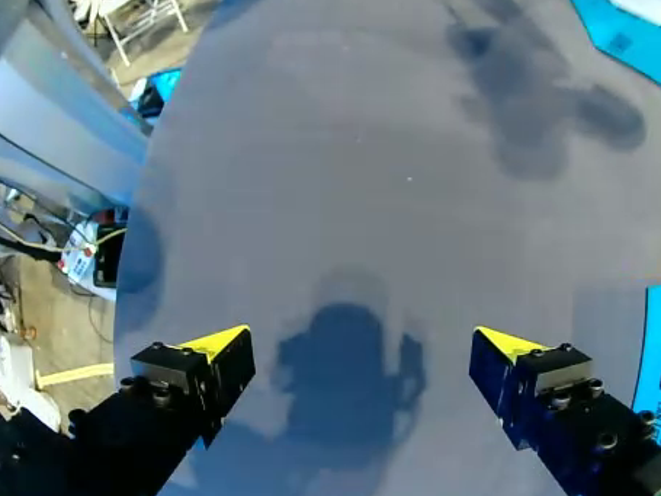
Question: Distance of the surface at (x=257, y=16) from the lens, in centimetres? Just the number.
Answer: 33.6

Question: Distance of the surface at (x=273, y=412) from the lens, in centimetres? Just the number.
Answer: 25.8

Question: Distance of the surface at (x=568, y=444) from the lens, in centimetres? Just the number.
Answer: 4.2

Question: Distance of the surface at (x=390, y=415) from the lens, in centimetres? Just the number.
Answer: 24.8

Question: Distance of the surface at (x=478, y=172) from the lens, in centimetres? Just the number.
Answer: 27.4

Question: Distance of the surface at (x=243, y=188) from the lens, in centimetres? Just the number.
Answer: 29.4

